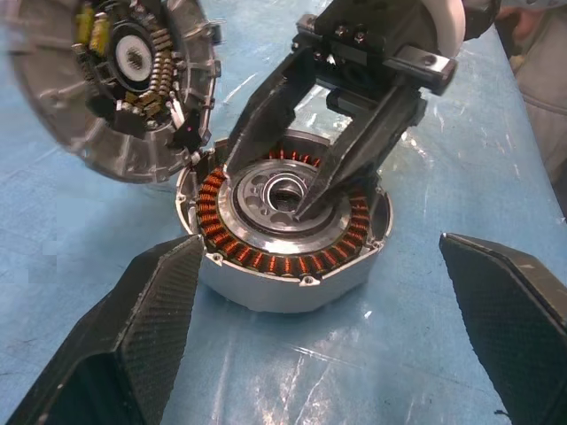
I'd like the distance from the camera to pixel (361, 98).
5.8in
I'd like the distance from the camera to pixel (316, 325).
5.5in
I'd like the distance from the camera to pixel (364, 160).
5.2in
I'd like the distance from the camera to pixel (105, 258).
5.9in
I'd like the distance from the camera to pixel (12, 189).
6.7in
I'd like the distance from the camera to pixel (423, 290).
6.3in
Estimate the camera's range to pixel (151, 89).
5.1in
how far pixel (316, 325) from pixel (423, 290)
2.2in
